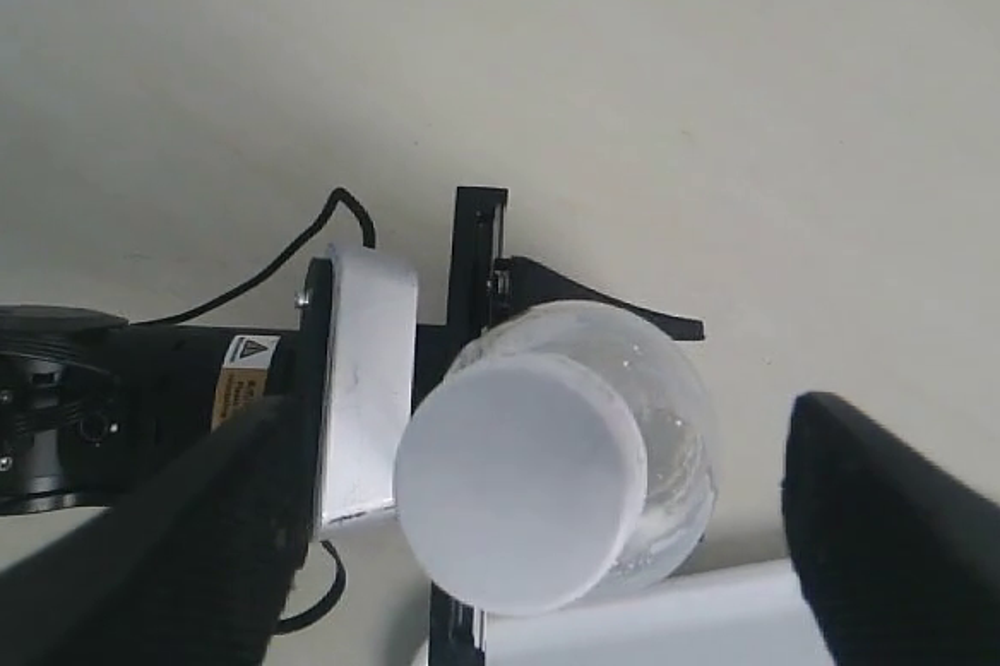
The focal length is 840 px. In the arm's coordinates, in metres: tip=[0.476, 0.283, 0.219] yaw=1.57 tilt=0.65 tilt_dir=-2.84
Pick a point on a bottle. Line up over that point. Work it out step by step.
Bottle: at (553, 481)
Spot straight below the gripper: (566, 458)
Error right in the image ~ -0.002 m
Error up in the image ~ -0.004 m
Image right, in the arm's axes = (cos(yaw), sin(yaw)) = (cos(1.57), sin(1.57)) = (0.001, 1.000)
Image up, in the arm's axes = (-sin(yaw), cos(yaw)) = (-1.000, 0.001)
Move = error right * image right + error up * image up = -0.002 * (0.001, 1.000) + (-0.004) * (-1.000, 0.001) = (0.004, -0.002) m
Goal = tip + move = (0.476, 0.283) + (0.004, -0.002) = (0.480, 0.281) m
Distance to move = sqrt(0.004**2 + (-0.002)**2) = 0.004 m
Lined up to begin with (within 0.02 m)? 0.004 < 0.02, so yes
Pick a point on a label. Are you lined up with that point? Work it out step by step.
Label: at (242, 379)
Spot straight below the gripper: (566, 458)
Error right in the image ~ -0.127 m
Error up in the image ~ 0.021 m
Image right, in the arm's axes = (cos(yaw), sin(yaw)) = (cos(1.57), sin(1.57)) = (0.001, 1.000)
Image up, in the arm's axes = (-sin(yaw), cos(yaw)) = (-1.000, 0.001)
Move = error right * image right + error up * image up = -0.127 * (0.001, 1.000) + 0.021 * (-1.000, 0.001) = (-0.021, -0.127) m
Goal = tip + move = (0.476, 0.283) + (-0.021, -0.127) = (0.455, 0.156) m
Distance to move = sqrt((-0.021)**2 + (-0.127)**2) = 0.129 m
Lined up (within 0.02 m)? 0.129 >= 0.02, so no
